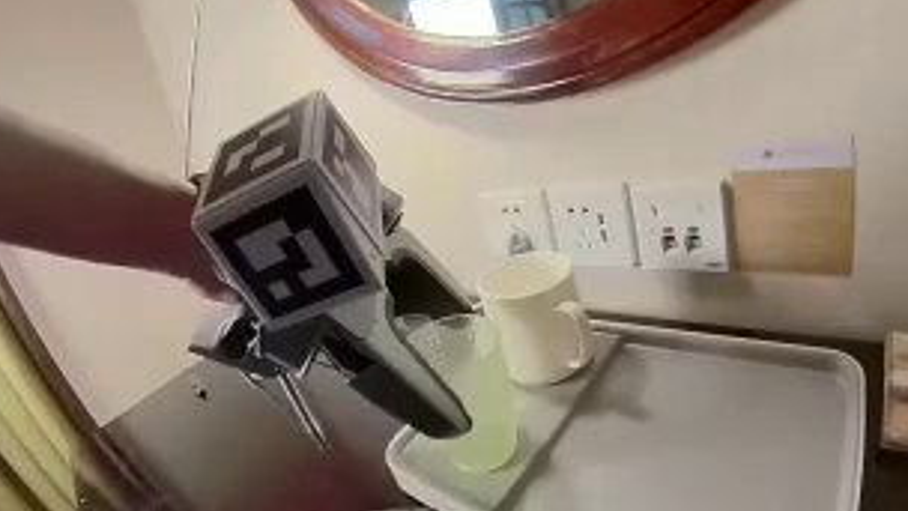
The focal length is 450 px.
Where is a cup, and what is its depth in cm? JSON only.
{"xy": [461, 348], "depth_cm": 30.3}
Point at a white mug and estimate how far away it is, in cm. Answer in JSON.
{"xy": [533, 306], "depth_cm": 34.1}
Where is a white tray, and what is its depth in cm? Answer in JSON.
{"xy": [700, 449], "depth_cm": 27.1}
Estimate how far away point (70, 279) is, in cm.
97.9
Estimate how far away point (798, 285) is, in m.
0.34
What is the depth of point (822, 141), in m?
0.28
